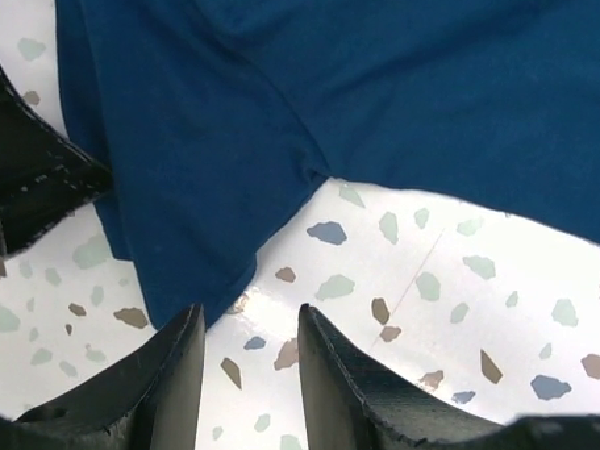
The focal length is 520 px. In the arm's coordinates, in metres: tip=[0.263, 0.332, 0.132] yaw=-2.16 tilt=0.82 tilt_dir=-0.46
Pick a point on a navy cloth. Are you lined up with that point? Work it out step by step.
Navy cloth: pixel (241, 70)
Going straight down, the gripper lands at: (284, 276)
Offset right in the picture ~ -0.019 m
Offset up in the picture ~ 0.100 m
Picture right, in the arm's axes = (cos(yaw), sin(yaw)) = (cos(-2.16), sin(-2.16)) = (-0.556, -0.831)
Picture up, in the arm's axes = (-sin(yaw), cos(yaw)) = (0.831, -0.556)
Move = offset right * picture right + offset up * picture up = -0.019 * (-0.556, -0.831) + 0.100 * (0.831, -0.556) = (0.094, -0.040) m
Target = tip + move = (0.263, 0.332) + (0.094, -0.040) = (0.357, 0.292) m
Length of the move = sqrt(0.094**2 + (-0.040)**2) = 0.102 m
Lined up (within 0.02 m)? 0.102 >= 0.02, so no
